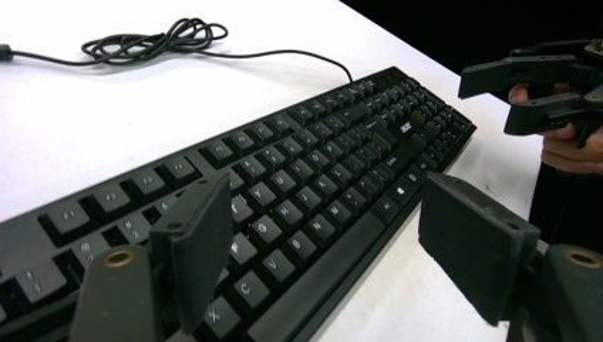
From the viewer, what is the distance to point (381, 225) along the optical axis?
204 mm

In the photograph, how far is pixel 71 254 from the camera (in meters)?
0.13

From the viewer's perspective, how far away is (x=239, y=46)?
0.34m

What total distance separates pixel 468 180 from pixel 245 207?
0.24m

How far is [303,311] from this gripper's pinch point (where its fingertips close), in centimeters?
7.2

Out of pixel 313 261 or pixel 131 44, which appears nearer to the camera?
pixel 313 261

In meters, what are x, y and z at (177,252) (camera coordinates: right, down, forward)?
(-0.026, 0.017, 0.064)

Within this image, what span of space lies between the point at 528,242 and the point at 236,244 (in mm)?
126

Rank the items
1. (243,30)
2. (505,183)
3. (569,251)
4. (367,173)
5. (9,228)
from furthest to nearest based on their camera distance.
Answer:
(243,30)
(505,183)
(367,173)
(9,228)
(569,251)

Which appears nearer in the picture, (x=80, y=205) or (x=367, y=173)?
(x=80, y=205)

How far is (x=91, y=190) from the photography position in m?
0.15

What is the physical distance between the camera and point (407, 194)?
23.3 cm

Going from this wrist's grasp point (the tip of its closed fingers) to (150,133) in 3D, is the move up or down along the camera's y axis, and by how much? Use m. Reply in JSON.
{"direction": "up", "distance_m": 0.034}

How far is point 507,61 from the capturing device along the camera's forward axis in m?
0.25

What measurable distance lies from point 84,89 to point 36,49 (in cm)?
5.8

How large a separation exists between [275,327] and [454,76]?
0.50 metres

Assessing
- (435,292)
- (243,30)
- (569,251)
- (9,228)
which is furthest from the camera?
(243,30)

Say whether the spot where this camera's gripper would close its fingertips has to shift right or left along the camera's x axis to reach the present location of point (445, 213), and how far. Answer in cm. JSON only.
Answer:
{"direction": "right", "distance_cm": 3.0}

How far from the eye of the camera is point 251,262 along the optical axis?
6.23 inches

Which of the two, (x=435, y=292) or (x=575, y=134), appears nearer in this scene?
(x=435, y=292)

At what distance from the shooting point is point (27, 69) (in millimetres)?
220

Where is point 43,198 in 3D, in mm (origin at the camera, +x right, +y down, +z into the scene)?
(-137, 15, 163)

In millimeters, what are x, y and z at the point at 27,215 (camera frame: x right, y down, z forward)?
(-122, 20, 137)

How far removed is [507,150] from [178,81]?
38.6 cm

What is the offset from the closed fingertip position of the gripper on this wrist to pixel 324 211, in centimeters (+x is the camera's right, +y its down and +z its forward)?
(0.5, 1.8, 8.1)

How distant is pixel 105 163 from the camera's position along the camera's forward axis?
7.46 inches
